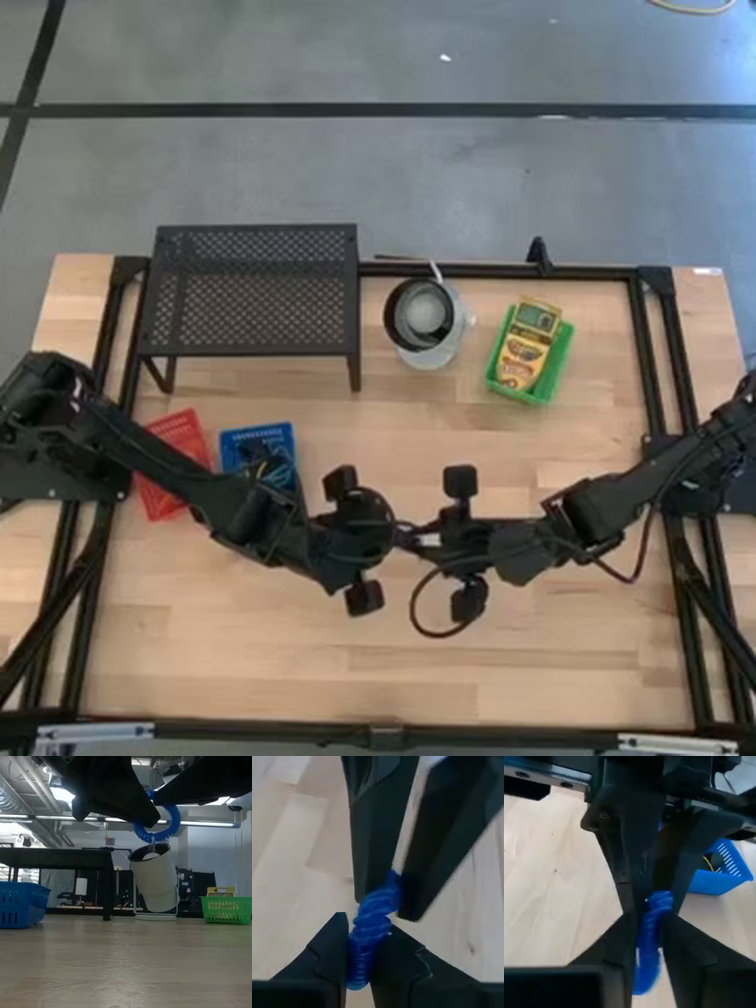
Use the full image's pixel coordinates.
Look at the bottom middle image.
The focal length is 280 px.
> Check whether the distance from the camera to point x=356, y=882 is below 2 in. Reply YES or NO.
NO
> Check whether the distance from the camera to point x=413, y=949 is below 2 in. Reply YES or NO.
NO
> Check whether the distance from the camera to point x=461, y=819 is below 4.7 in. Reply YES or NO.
YES
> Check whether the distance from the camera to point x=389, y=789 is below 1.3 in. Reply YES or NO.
NO
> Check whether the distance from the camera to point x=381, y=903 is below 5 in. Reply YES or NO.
YES
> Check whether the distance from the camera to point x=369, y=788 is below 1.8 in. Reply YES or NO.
NO
